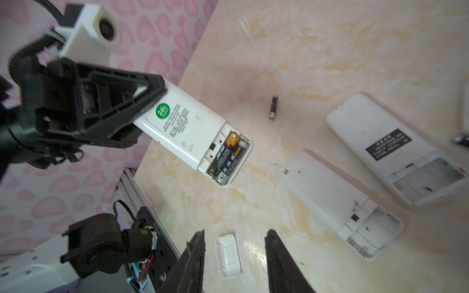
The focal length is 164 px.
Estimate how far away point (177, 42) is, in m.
0.590
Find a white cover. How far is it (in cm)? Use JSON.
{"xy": [228, 255], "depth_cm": 26.9}
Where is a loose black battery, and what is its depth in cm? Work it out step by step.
Position in the image: (274, 107)
Edge pixels: (271, 120), (275, 95)
Apparent size = √((275 - 271)² + (120 - 95)²) = 25 px
Real size ≈ 4.4 cm
Depth = focal length · real size / apparent size = 164 · 4.4 / 25 = 28.9 cm
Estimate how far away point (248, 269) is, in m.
0.246
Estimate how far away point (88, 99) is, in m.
0.152
